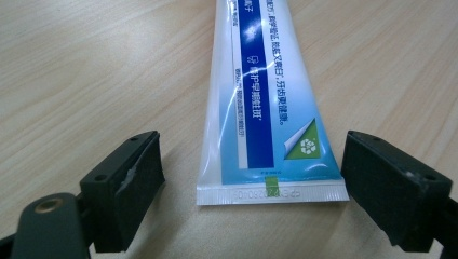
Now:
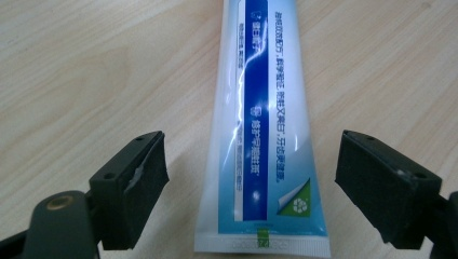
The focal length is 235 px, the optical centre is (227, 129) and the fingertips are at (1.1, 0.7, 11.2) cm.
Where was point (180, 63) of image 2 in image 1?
[178, 43]
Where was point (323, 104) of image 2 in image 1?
[319, 68]
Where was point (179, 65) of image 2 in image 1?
[177, 44]
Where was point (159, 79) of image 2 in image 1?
[158, 56]
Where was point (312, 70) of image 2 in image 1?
[305, 42]
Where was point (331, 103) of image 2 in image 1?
[326, 67]
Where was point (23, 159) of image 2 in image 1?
[16, 130]
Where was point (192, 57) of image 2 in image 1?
[190, 38]
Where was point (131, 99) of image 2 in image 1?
[130, 73]
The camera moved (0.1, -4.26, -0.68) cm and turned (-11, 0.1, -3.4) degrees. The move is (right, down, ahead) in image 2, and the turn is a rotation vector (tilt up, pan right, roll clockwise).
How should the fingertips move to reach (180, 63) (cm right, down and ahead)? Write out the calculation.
Same point in image 1: (178, 43)
Lens distortion: small
With the camera's turn undone = (178, 43) rotated by (11, -0.1, 3.4) degrees = (180, -16)
Disparity in y = -16 - 63 = -79 px
Pixels from centre = -16 - 129 = -145 px
Depth = (focal length * move down - pixels from centre * move ahead) / disparity = (235 * (-4.26) - (-145) * (-0.68)) / (-79) = (-1001.1 - 98.6) / (-79) = -1099.7 / (-79) = 13.9 cm
Right of the camera = (x - centre x) * depth / focal length = (180 - 227) * 13.9 / 235 = -2.8 cm
Down from the camera = (y - centre y) * depth / focal length = (63 - 129) * 13.9 / 235 = -3.9 cm
From the fingertips = (right, down, depth) - fingertips = (-2.8, -3.9, 13.9) - (1.1, 0.7, 11.2) = (-3.9, -4.6, 2.7) cm
Is that point where the fingertips would close? no
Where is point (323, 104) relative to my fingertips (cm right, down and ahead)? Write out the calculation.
Same point in image 1: (319, 68)
Lens distortion: small
With the camera's turn undone = (319, 68) rotated by (11, -0.1, 3.4) degrees = (330, 23)
Disparity in y = 23 - 104 = -81 px
Pixels from centre = 23 - 129 = -106 px
Depth = (focal length * move down - pixels from centre * move ahead) / disparity = (235 * (-4.26) - (-106) * (-0.68)) / (-81) = (-1001.1 - 72.08) / (-81) = -1073.18 / (-81) = 13.2 cm
Right of the camera = (x - centre x) * depth / focal length = (323 - 227) * 13.2 / 235 = 5.4 cm
Down from the camera = (y - centre y) * depth / focal length = (104 - 129) * 13.2 / 235 = -1.4 cm
From the fingertips = (right, down, depth) - fingertips = (5.4, -1.4, 13.2) - (1.1, 0.7, 11.2) = (4.3, -2.1, 2.0) cm
Is that point where the fingertips would close? no
